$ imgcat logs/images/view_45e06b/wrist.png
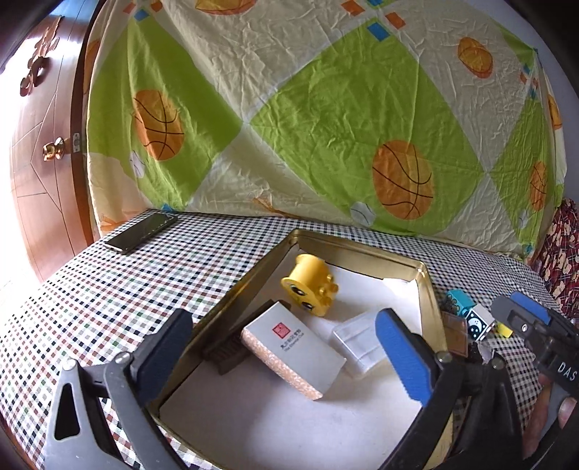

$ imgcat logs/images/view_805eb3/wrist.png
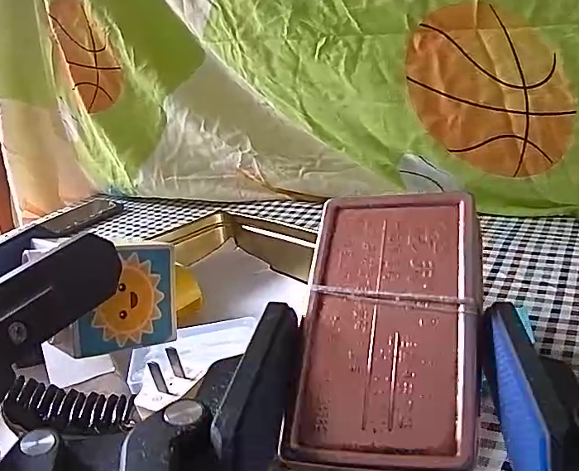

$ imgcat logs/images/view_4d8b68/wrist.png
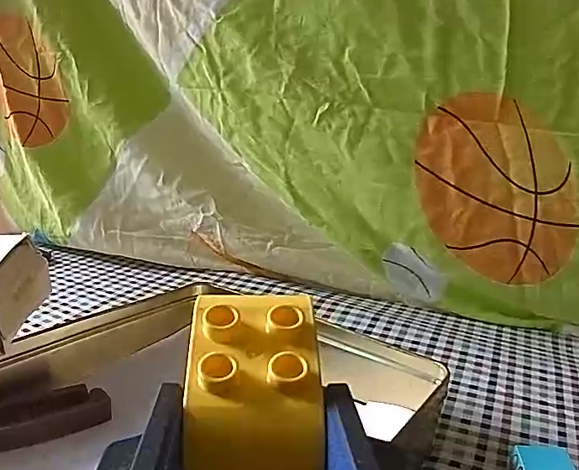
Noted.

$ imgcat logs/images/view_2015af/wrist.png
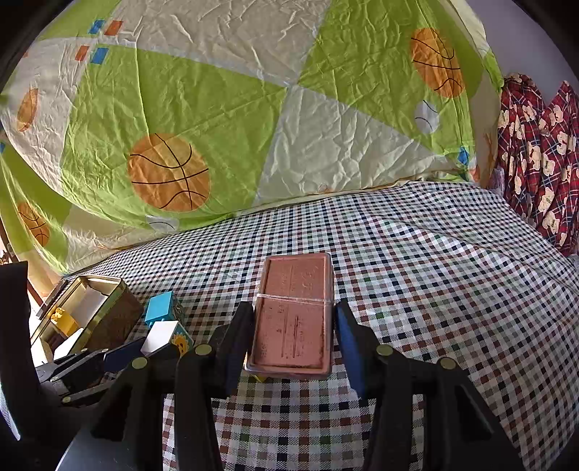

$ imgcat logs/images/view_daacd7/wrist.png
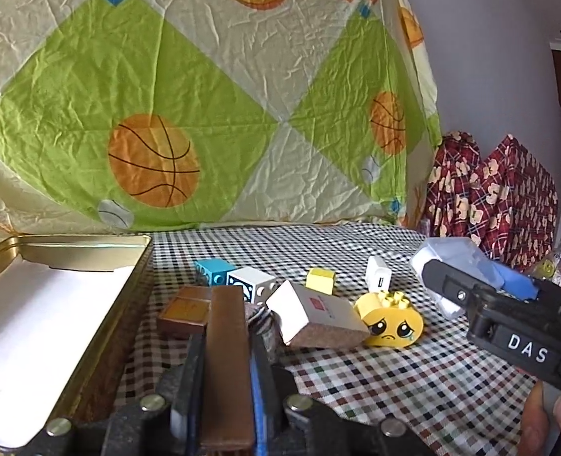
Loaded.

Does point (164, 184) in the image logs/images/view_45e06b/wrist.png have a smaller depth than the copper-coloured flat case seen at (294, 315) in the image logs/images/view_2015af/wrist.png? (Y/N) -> N
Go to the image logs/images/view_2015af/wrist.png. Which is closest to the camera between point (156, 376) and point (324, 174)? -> point (156, 376)
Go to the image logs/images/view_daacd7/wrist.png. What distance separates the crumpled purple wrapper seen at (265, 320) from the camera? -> 8.2 in
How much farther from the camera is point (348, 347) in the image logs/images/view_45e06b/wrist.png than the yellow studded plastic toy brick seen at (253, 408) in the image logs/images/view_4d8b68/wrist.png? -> 2.5 in
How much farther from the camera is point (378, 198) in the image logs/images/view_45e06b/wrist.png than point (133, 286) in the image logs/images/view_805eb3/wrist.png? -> 10.3 in
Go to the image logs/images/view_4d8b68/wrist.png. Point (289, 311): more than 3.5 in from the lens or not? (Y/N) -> Y
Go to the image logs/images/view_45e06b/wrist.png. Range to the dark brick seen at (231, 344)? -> 6.7 in
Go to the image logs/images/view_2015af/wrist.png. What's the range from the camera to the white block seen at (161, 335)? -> 6.4 in
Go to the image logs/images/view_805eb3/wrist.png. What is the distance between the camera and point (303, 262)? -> 15.3 in
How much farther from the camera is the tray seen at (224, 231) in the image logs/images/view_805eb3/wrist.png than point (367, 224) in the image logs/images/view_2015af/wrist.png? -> 5.5 in
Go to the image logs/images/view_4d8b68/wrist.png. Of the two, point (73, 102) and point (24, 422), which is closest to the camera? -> point (24, 422)
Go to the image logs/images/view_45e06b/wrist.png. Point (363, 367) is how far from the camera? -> 6.2 in
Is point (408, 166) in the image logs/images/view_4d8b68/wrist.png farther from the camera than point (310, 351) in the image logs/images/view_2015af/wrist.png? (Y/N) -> Y
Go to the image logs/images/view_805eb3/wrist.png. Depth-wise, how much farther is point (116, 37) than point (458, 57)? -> 7.1 in
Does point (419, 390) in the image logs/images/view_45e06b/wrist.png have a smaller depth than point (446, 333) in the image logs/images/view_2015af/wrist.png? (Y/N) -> Y
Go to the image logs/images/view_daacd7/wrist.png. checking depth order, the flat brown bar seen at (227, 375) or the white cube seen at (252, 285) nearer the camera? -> the flat brown bar
